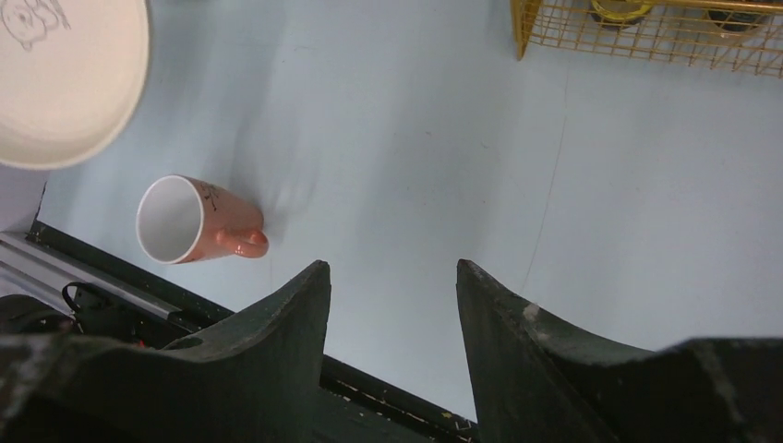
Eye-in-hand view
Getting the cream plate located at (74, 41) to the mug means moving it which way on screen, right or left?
Right
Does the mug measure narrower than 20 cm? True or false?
True
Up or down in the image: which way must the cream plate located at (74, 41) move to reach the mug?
Down
